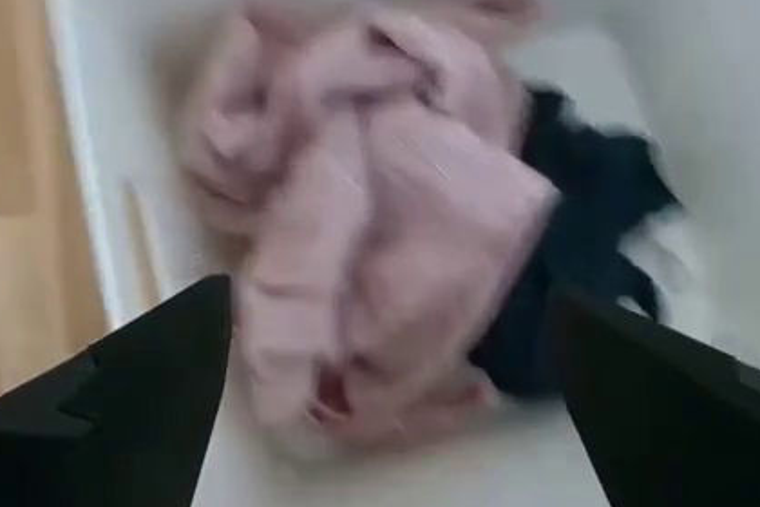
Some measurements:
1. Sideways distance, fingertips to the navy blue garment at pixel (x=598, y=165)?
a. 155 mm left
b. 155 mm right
b.
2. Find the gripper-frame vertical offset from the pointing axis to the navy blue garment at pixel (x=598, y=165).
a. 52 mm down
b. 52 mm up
a.
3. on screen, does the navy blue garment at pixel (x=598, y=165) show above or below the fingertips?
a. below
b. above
b.
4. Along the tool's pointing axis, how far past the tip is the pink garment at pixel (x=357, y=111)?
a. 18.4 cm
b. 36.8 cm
a.
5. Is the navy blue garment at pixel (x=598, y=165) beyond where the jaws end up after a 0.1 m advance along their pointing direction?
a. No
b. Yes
b.
